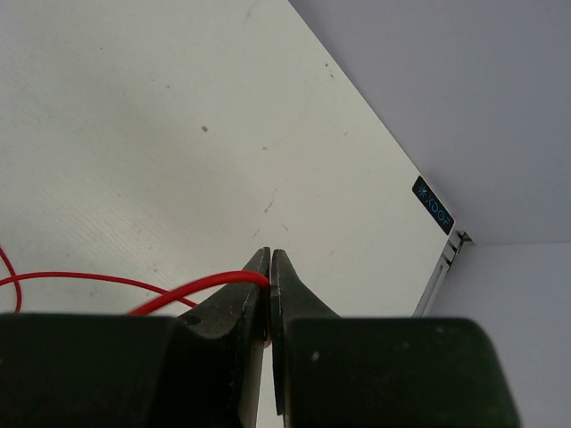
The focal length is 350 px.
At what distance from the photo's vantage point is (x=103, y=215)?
320mm

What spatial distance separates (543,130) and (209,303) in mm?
460

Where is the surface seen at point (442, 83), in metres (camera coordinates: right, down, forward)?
(0.193, -0.167, 0.425)

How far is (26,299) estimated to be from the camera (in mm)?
285

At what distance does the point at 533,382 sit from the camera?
410 mm

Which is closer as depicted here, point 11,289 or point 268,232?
point 11,289

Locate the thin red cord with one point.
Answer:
(206,283)

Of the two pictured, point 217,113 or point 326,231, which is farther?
point 326,231

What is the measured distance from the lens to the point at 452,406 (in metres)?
0.03

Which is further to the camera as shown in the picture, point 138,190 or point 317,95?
point 317,95

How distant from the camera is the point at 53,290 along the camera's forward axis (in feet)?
0.97

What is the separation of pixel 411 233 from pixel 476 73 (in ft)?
0.76

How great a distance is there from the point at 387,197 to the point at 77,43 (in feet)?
1.35

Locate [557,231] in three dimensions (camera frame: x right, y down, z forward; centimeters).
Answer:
(38.7, 1.7, 49.2)

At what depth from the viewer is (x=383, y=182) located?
505 mm

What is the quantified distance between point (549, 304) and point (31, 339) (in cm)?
57.3

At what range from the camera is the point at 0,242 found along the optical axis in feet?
0.92

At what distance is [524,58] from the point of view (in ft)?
1.17
